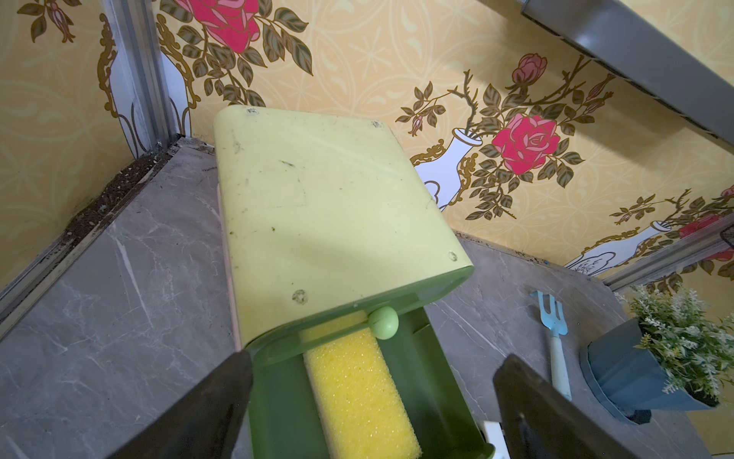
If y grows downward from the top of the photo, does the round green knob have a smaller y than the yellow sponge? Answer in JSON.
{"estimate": "yes"}

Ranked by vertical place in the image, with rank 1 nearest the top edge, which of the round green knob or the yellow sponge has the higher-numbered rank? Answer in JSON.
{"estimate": "the yellow sponge"}

